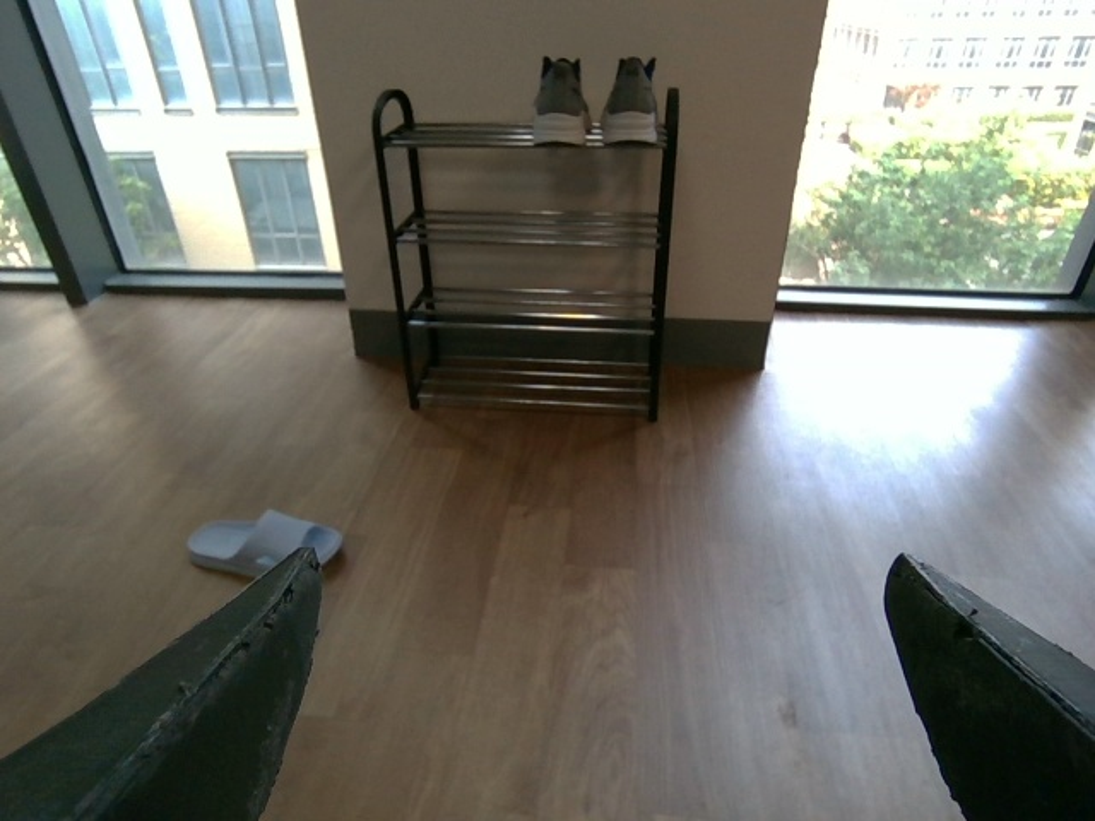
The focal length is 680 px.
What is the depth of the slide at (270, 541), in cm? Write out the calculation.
Real span: about 19.2 cm
Endpoints: (191, 558), (333, 529)
Span in the image = sqrt((333 - 191)^2 + (558 - 529)^2) = 145 px
Distance = focal length * real span / span in the image = 680 * 19.2 / 145 = 90.0 cm
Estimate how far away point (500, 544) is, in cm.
96.3
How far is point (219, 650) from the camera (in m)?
0.075
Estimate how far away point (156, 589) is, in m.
0.881
